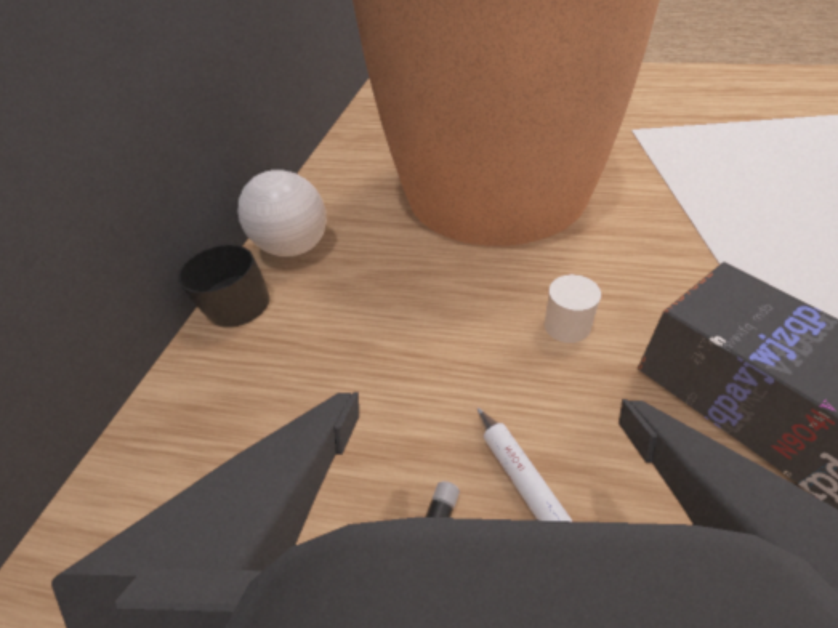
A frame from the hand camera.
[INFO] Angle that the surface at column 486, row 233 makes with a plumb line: 13°
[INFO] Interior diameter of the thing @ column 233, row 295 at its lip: 3.8 cm
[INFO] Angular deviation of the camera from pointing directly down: 44°
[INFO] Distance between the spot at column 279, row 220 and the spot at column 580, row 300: 17.4 cm
